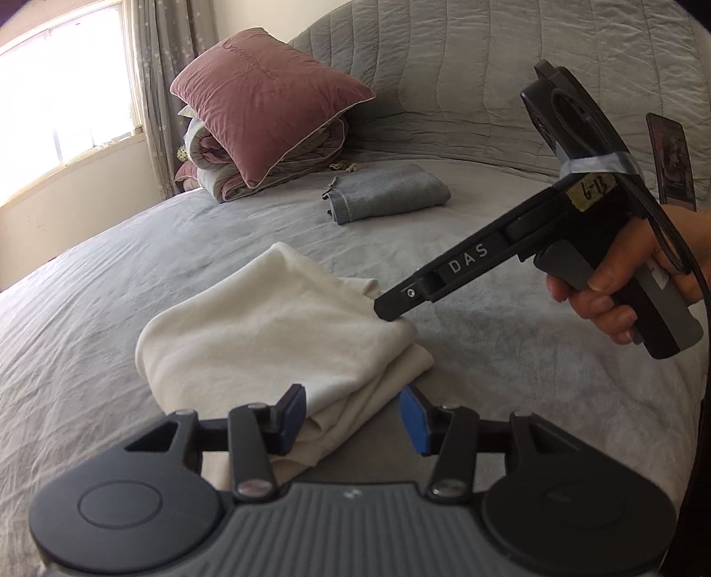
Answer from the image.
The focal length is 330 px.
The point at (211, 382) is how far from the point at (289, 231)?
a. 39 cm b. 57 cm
a
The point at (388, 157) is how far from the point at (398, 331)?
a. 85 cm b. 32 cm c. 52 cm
a
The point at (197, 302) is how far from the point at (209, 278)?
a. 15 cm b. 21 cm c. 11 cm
b
